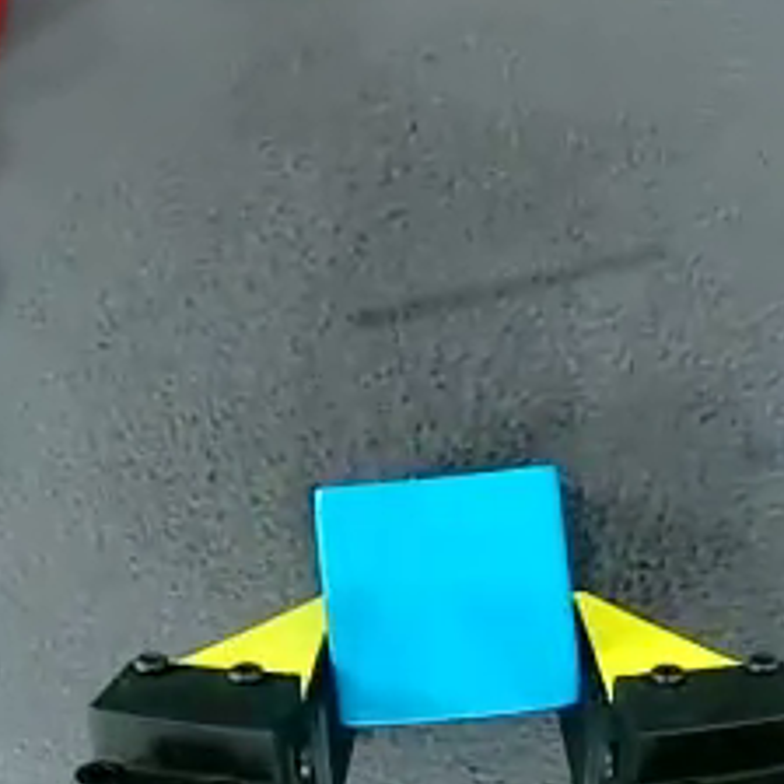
Question: Any idea how wide the blue cube is?
A) 3 centimeters B) 2 centimeters C) 5 centimeters D) 8 centimeters
Answer: A

